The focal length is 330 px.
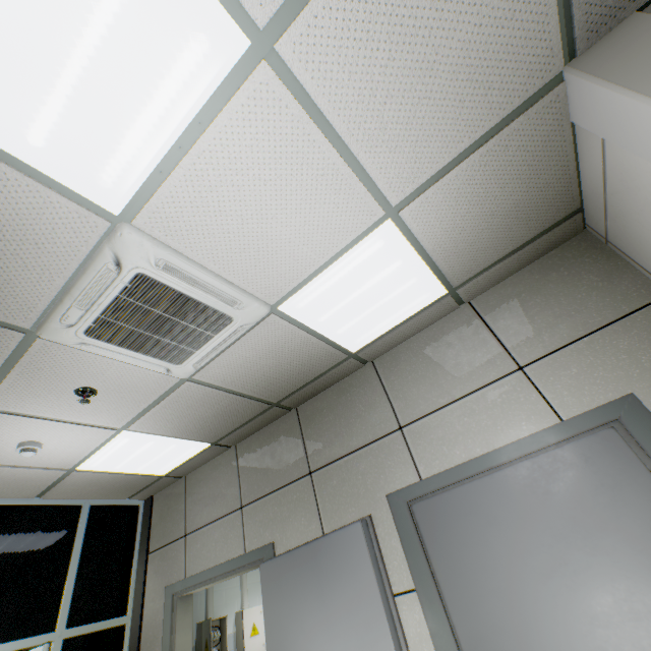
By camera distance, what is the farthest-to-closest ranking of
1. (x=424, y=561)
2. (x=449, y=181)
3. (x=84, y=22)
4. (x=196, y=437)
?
(x=196, y=437) → (x=424, y=561) → (x=449, y=181) → (x=84, y=22)

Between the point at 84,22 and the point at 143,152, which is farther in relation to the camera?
the point at 143,152

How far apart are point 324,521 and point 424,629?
3.24 ft

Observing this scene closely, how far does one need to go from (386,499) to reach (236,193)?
2.39m

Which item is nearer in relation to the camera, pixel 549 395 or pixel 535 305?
pixel 549 395

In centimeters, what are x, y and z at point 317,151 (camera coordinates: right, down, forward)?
(-4, -82, 153)

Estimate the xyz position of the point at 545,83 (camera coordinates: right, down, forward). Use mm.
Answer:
(1046, -1147, 1546)

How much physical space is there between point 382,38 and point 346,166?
49 cm

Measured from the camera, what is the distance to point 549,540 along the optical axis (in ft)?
6.09

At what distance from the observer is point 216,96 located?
1.29 meters

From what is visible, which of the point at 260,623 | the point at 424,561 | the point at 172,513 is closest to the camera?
the point at 424,561

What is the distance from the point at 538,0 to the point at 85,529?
5917 millimetres

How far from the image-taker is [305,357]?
2.80 meters

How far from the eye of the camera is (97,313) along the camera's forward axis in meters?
1.87

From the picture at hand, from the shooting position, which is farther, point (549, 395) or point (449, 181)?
point (549, 395)

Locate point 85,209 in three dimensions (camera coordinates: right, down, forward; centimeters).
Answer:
(-109, -53, 149)

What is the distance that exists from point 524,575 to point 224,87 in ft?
9.45

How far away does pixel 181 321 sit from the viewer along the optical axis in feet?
6.81

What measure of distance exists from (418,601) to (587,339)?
80.8 inches

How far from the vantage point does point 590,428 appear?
75.9 inches

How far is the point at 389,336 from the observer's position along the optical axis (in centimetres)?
285

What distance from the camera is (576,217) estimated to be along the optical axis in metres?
2.26

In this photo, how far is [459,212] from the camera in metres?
1.99
